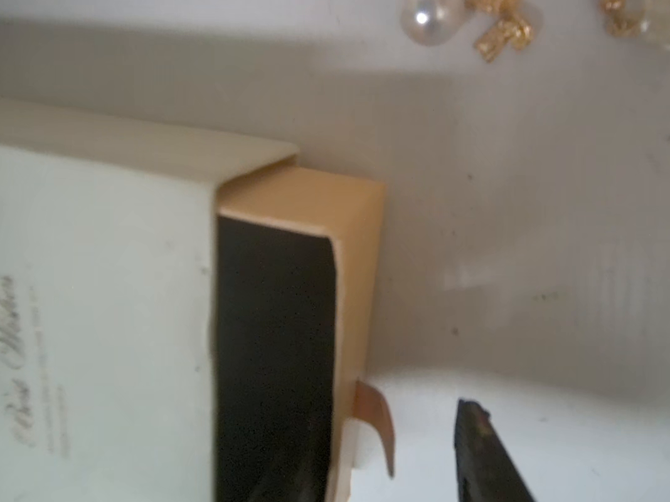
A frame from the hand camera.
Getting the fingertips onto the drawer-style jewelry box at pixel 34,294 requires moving 72 millimeters left, 31 millimeters up and 7 millimeters forward.
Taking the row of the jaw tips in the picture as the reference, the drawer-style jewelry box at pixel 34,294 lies above it.
